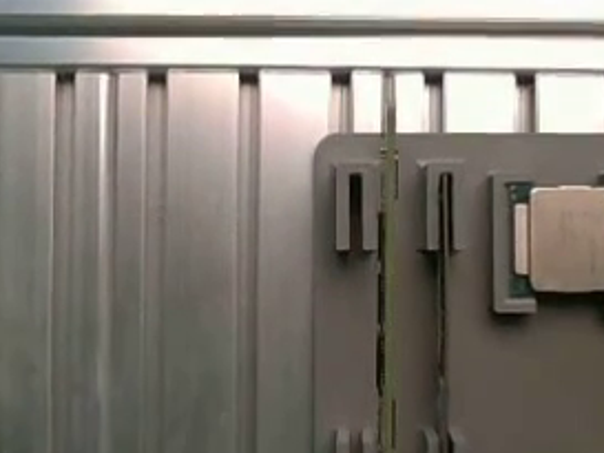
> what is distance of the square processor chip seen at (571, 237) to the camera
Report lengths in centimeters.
34.8 cm
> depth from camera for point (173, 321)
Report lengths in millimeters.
377 mm
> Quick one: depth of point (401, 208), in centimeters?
36.5 cm
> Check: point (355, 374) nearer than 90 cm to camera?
yep
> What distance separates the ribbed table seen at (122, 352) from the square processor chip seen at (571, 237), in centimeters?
19.4 cm
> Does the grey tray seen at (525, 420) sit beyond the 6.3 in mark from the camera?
yep
